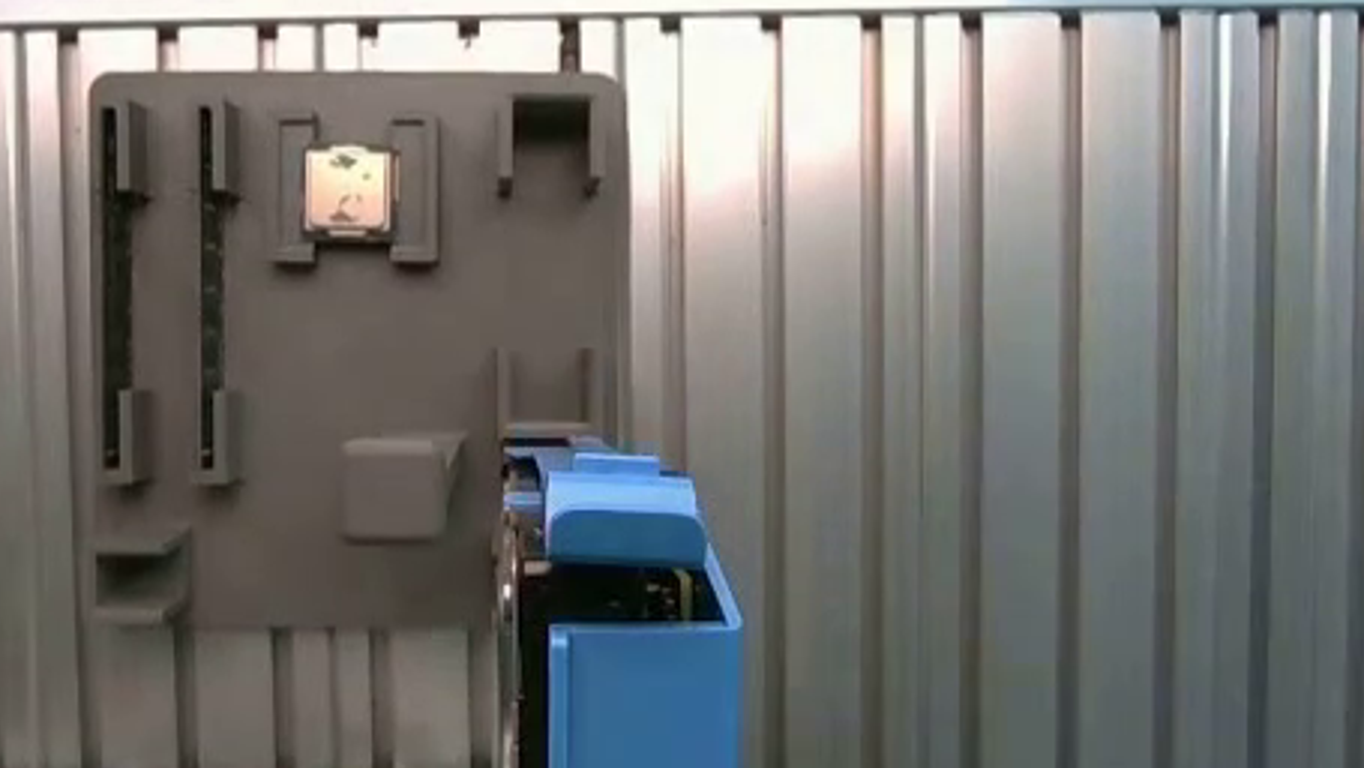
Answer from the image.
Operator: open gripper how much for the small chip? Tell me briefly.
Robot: 1.3in wide.
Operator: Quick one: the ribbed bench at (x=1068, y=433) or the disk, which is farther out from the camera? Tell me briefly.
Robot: I'd go with the ribbed bench.
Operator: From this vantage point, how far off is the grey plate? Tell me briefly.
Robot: That's 18.3in.
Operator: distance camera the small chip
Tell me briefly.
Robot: Its depth is about 17.6in.
